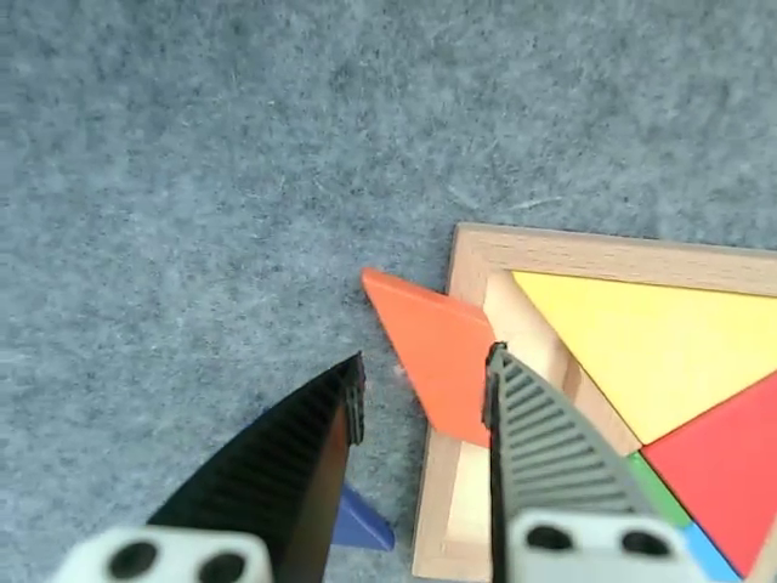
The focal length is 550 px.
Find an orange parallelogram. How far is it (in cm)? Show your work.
Position in the image: (443, 351)
Opposite edges: (403, 368), (489, 325)
Span in pixels = √((489 - 403)² + (368 - 325)²) = 96 px
Actual span ≈ 2.7 cm
Depth = focal length · actual span / span in pixels = 550 · 2.7 / 96 = 15.5 cm
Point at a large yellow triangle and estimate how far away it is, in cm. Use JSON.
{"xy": [644, 347], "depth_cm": 14.9}
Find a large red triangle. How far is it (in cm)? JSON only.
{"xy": [729, 468], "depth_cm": 16.4}
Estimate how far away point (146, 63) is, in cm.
13.4
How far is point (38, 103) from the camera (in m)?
0.137
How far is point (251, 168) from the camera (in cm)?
14.2
